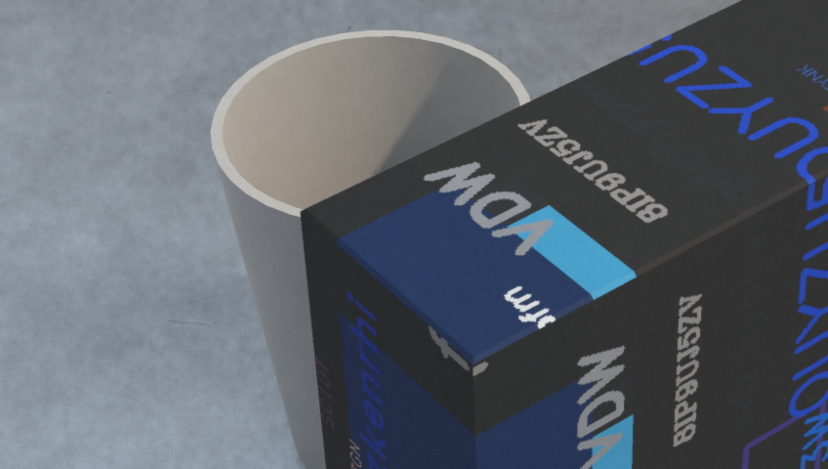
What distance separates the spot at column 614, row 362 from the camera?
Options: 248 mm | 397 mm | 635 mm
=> 397 mm
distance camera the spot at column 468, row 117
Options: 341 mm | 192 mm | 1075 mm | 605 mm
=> 605 mm
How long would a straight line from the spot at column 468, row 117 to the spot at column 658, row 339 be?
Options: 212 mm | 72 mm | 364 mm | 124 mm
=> 212 mm
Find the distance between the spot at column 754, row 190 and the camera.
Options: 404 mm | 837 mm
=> 404 mm
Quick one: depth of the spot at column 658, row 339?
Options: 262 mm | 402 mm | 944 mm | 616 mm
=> 402 mm
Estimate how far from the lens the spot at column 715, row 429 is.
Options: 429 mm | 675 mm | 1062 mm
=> 429 mm
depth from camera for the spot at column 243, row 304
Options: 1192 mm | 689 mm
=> 689 mm
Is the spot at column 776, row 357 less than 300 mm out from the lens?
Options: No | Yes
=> No
